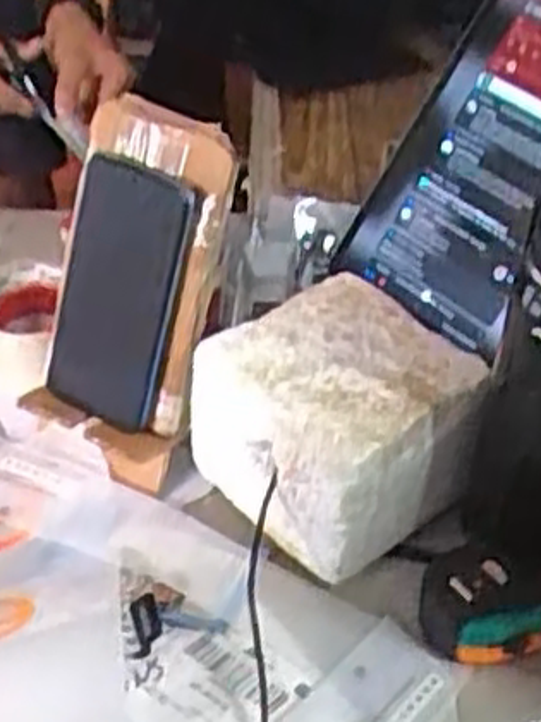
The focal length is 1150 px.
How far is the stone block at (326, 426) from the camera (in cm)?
76.8
